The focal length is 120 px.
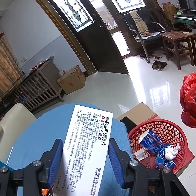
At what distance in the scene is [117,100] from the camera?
150.1 centimetres

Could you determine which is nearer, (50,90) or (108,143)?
(108,143)

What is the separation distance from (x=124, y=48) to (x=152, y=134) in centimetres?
257.4

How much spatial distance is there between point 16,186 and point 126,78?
73.92 inches

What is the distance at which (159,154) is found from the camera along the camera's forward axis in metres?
0.34

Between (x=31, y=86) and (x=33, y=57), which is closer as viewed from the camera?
(x=31, y=86)

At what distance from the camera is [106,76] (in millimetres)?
2175

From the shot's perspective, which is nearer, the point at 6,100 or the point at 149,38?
the point at 149,38

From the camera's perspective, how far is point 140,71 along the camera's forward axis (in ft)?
5.78

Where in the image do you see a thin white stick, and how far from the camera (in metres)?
(10, 155), 0.572 metres

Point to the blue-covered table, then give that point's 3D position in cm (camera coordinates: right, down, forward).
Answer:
[39,133], at (-35.3, 21.1, 60.8)

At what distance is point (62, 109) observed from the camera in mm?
700

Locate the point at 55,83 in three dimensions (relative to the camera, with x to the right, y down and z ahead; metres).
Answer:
(-0.831, -0.293, 2.138)

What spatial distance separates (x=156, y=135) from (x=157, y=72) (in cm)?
145.1

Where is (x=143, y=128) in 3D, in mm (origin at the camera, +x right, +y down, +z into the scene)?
(178, 114, 412)

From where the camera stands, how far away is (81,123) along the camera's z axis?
4.46 inches

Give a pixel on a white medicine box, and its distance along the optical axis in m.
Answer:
(87, 152), 0.099 m

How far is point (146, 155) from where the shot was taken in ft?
1.18

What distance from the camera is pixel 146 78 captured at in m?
1.57

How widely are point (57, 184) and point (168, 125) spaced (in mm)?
406

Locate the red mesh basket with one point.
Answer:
[176, 129]
